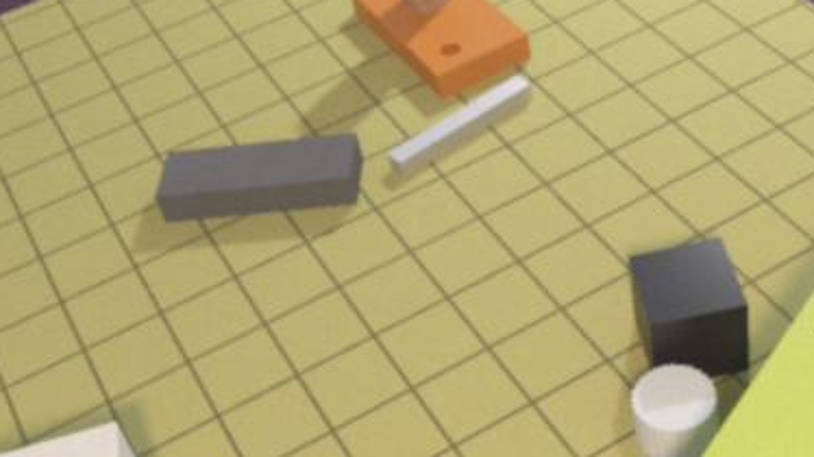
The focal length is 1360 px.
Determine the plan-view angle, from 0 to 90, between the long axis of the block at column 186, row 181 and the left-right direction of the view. 4 deg
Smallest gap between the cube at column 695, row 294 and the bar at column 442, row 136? 13.2 cm
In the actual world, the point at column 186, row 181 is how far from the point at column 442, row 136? 11.0 cm
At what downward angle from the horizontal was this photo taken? 42 deg
